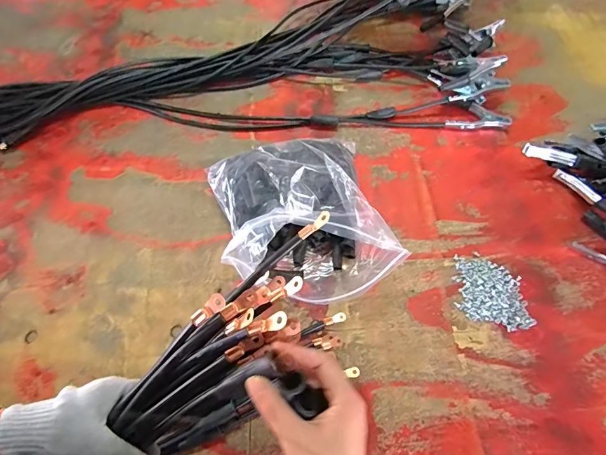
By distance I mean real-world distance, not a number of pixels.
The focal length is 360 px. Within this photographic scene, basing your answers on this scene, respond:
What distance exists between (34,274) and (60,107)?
1.296ft

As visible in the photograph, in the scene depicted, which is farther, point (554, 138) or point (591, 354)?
point (554, 138)

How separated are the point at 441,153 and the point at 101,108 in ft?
2.52

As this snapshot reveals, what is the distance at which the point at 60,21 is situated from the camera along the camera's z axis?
1013mm

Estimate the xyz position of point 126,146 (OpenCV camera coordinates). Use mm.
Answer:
(-387, -177, 789)

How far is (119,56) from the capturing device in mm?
905

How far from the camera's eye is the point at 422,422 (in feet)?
1.72

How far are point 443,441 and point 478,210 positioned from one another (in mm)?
399

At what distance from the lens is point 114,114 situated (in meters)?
0.83

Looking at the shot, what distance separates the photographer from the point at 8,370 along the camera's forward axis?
1.884 feet

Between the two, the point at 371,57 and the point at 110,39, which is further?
the point at 110,39

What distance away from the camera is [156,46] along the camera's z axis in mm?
947

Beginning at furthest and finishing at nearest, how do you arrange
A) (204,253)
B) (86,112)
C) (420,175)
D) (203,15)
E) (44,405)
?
(203,15) → (86,112) → (420,175) → (204,253) → (44,405)

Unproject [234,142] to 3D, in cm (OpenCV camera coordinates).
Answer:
(-14.9, -18.5, 78.0)

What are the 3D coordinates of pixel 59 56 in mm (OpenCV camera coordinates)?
(-633, -445, 937)

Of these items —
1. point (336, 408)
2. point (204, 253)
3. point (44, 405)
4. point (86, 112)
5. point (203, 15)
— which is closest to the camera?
point (336, 408)

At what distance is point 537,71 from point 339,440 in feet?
3.07

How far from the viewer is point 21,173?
0.76 metres

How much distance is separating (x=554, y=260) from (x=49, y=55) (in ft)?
4.11

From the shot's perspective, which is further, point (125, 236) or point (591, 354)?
point (125, 236)

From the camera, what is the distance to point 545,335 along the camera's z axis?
1.887 ft

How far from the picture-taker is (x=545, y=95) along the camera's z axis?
32.04 inches

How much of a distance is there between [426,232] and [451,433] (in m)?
0.32
